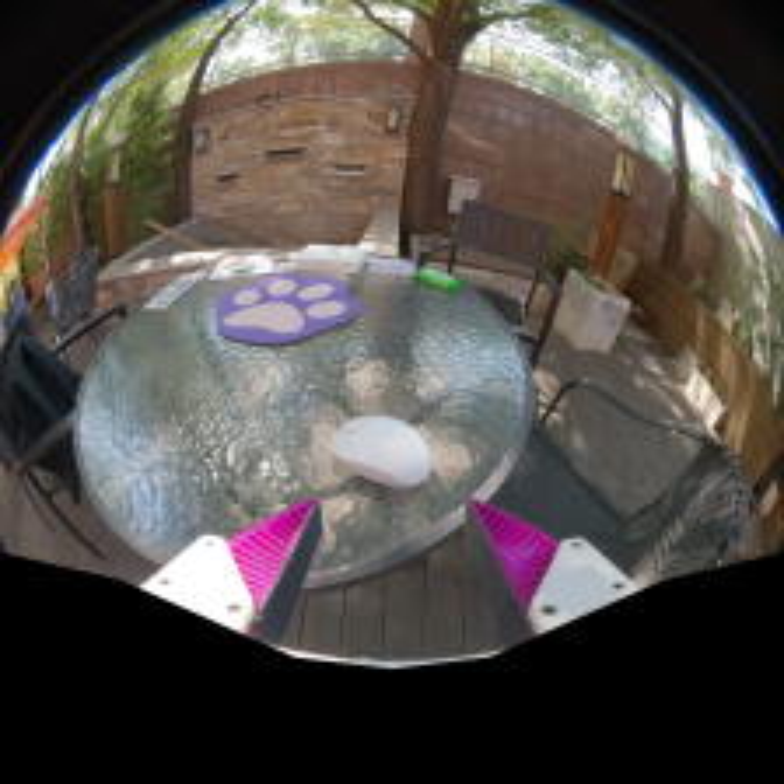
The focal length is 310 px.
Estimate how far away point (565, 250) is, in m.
3.15
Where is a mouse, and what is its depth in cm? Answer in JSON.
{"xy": [386, 449], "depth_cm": 26.6}
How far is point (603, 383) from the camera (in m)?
1.78
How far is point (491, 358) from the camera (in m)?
0.46
